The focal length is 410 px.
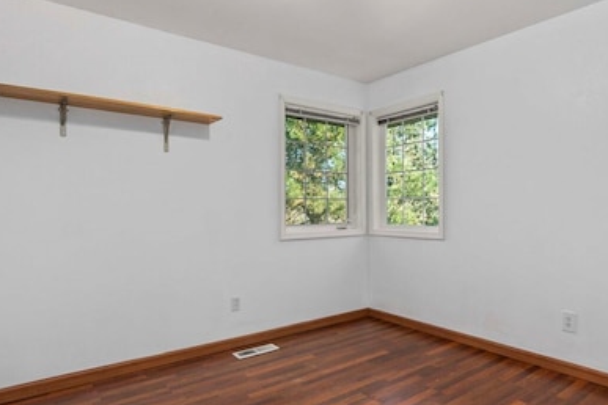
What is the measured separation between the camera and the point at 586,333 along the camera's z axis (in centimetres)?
246

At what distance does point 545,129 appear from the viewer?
108 inches

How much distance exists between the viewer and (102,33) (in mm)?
3139

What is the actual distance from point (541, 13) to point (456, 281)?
216 cm

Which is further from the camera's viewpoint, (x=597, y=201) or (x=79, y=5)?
(x=79, y=5)

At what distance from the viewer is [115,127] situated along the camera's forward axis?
316 centimetres

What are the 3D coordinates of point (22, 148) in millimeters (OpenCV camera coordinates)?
(-1672, -325, 2887)

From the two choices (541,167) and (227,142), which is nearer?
(541,167)

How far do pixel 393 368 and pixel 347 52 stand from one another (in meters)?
2.60

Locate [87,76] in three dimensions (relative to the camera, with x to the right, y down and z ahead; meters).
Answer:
(-1.39, -0.84, 3.08)

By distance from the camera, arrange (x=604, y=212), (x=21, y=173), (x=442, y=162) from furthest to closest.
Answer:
(x=442, y=162), (x=21, y=173), (x=604, y=212)

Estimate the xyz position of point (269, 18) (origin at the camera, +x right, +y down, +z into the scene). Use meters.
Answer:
(-0.20, -1.29, 3.03)

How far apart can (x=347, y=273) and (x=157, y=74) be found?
244cm

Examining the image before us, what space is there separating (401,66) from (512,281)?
222 centimetres

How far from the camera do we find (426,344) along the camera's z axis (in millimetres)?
3347

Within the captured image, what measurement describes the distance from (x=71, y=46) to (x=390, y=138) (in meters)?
2.74

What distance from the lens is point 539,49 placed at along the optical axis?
9.19ft

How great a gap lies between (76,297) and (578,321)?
11.0 ft

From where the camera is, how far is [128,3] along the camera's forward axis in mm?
2952

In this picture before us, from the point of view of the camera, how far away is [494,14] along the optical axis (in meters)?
2.75

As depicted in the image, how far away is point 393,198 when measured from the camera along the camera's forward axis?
422 cm

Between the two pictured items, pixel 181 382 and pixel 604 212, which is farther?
pixel 181 382

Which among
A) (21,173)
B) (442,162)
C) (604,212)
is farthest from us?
(442,162)
